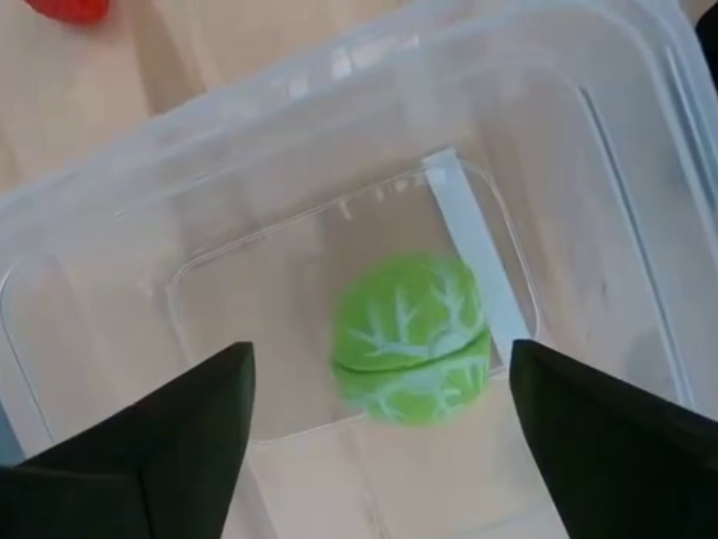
Q1. Consider two statements: the tupperware near (72, 244) is to the right of the green cabbage near (409, 356), and the tupperware near (72, 244) is to the left of the green cabbage near (409, 356). Which statement holds, the second claim or the first claim?
A1. The second claim.

Q2. Along the image's horizontal, which way should someone push the tupperware near (72, 244) to move it toward the green cabbage near (409, 356), right or left?
A2. Right.

